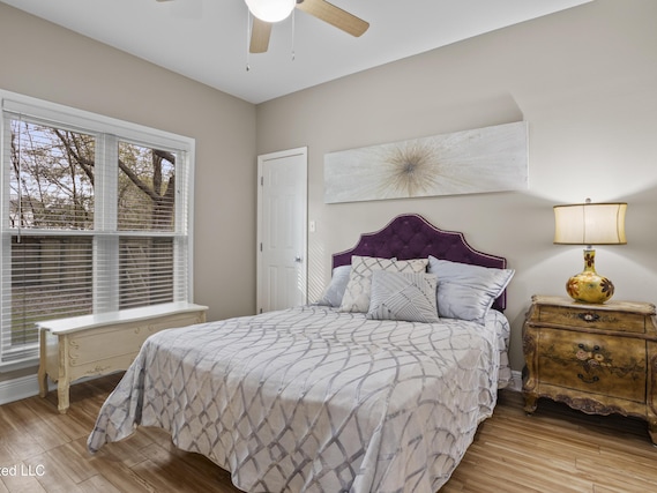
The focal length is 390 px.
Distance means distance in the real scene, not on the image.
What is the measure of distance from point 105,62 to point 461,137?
120 inches

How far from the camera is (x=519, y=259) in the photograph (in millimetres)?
3033

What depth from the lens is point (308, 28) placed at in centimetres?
299

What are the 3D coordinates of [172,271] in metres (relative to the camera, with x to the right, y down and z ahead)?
(-1.56, 0.25, 3.81)

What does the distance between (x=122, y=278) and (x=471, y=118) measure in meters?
3.30

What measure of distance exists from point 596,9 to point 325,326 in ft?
9.31

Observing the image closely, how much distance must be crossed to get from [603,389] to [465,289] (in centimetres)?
95

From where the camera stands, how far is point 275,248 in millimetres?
4439

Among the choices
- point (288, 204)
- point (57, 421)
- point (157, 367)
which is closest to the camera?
point (157, 367)

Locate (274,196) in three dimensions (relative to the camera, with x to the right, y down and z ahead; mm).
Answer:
(-632, -572, 4466)

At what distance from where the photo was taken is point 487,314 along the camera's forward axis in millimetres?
2842

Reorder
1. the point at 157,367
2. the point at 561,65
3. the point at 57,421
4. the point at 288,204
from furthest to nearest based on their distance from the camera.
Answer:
the point at 288,204
the point at 561,65
the point at 57,421
the point at 157,367

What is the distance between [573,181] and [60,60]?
12.9ft

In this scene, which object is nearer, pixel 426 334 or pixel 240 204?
pixel 426 334

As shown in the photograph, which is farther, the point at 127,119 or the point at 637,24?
the point at 127,119

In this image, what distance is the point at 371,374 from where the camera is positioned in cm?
154

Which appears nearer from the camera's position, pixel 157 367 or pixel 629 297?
pixel 157 367

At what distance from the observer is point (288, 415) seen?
4.91 feet

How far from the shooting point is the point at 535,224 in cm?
297

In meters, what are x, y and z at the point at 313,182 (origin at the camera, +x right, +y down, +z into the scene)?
(-0.17, -0.68, 4.16)

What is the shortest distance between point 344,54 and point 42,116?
2472 mm

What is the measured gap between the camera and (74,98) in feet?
9.90

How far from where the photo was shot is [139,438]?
2.20m
